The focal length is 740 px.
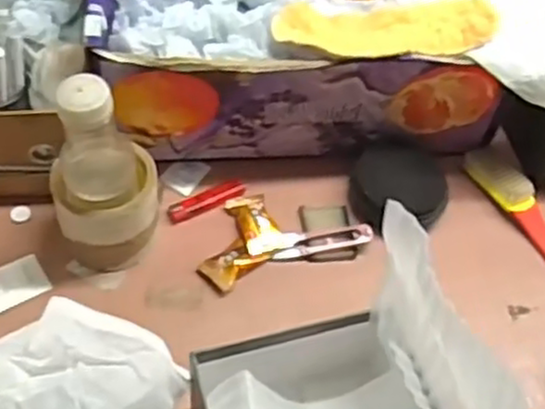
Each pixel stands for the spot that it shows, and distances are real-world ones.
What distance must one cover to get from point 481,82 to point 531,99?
0.153 ft

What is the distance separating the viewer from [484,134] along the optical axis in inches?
28.99

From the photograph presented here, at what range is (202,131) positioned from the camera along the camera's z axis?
0.701 metres

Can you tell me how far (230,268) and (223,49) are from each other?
19.4cm

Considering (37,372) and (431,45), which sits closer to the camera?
(37,372)

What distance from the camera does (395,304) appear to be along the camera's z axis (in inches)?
21.09

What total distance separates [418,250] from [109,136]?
10.19 inches

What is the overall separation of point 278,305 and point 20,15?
1.224 feet

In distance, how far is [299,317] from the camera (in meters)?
0.656

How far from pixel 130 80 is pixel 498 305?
382 mm

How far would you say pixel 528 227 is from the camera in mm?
719

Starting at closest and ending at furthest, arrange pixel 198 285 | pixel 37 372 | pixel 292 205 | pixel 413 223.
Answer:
1. pixel 413 223
2. pixel 37 372
3. pixel 198 285
4. pixel 292 205

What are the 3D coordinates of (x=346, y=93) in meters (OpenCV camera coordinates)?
(0.068, -0.102, 0.677)

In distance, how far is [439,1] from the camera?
2.186ft

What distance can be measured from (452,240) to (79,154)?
1.134 feet

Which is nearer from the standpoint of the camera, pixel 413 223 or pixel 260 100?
pixel 413 223

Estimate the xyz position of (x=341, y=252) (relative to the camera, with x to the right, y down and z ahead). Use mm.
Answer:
(64, 43, 686)

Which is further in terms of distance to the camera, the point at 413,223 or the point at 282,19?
the point at 282,19

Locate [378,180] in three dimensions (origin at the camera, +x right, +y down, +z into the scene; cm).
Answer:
(9.8, -2.2, 68.4)

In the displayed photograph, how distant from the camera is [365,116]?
2.301 ft

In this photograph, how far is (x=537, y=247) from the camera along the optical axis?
2.331 feet

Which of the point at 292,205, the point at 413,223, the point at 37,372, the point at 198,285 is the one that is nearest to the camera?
the point at 413,223

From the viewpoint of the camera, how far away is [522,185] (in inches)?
28.39
